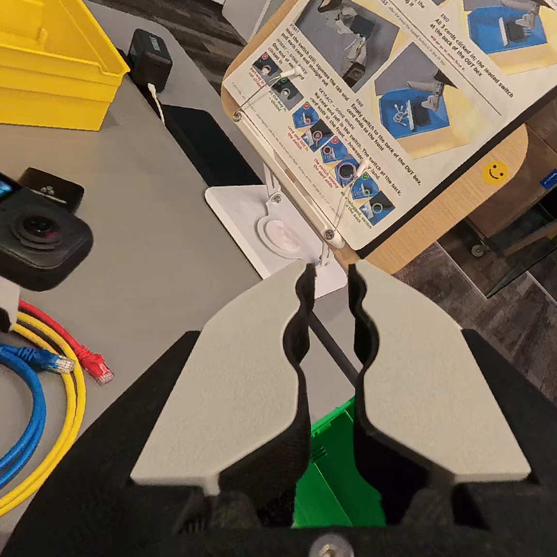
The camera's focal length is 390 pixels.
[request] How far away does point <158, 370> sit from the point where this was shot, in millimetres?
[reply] 89 mm
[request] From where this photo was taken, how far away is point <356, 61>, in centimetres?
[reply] 43.7 cm
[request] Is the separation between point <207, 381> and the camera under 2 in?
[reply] nope
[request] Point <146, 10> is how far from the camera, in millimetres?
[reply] 2684 mm
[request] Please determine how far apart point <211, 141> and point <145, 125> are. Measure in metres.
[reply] 0.107 m
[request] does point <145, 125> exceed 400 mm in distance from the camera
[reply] yep
